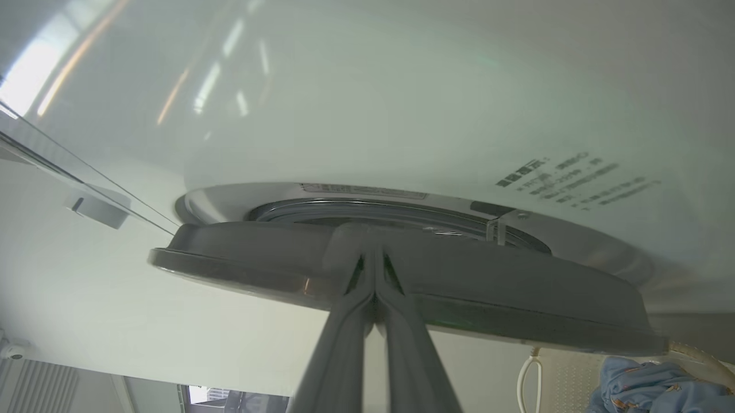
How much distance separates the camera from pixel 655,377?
roughly 36.8 centimetres
